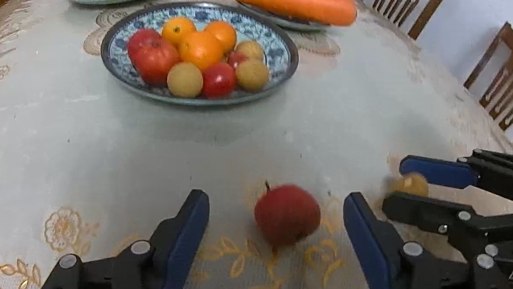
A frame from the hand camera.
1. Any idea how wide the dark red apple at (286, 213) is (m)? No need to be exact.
0.03 metres wide.
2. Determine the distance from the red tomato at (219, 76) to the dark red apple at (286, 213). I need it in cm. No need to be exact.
My estimate is 10 centimetres.
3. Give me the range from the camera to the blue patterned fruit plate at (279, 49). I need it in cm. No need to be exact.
25 centimetres from the camera.
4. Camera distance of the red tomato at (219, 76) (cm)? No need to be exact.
17 centimetres.
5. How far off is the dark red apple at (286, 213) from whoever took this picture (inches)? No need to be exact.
Maybe 4 inches.
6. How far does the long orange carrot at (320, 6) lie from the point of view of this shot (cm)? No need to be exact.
About 29 centimetres from the camera.
